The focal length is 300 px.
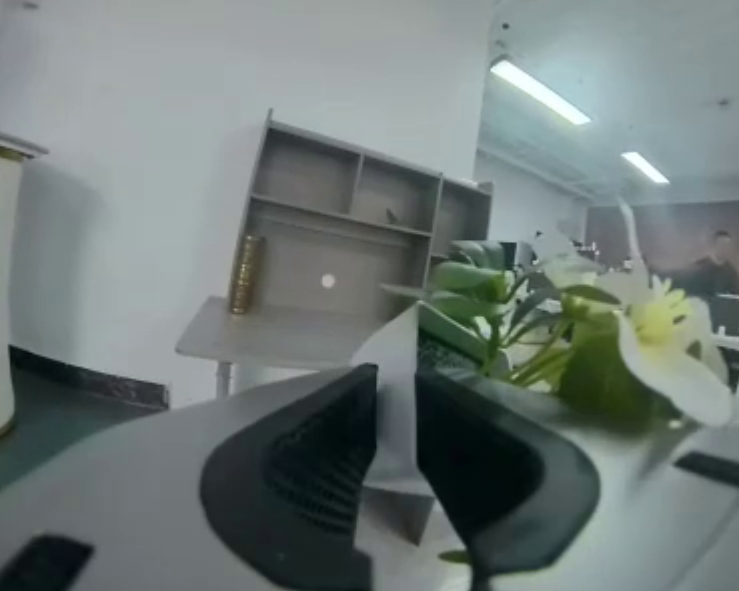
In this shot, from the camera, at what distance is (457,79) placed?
1.08m

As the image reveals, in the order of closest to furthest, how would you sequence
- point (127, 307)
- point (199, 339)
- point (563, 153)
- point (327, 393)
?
1. point (327, 393)
2. point (199, 339)
3. point (127, 307)
4. point (563, 153)

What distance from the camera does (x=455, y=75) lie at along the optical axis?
107.2cm

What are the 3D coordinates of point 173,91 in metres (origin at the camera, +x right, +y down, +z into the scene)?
(-0.657, -0.623, 0.742)

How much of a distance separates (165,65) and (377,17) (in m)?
0.84

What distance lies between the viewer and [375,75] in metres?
0.96

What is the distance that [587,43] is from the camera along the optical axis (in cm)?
152.8

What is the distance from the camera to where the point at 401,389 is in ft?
0.37

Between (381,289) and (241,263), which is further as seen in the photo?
(381,289)

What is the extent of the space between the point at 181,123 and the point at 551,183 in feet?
17.69

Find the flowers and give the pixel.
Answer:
(595, 327)

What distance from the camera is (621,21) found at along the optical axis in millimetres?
1187

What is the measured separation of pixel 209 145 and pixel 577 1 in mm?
2514

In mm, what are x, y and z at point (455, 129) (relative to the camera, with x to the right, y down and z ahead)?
(371, -702, 1128)

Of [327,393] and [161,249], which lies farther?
[161,249]

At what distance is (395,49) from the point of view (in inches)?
37.59

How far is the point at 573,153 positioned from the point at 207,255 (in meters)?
4.54

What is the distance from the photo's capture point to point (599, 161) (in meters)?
3.40
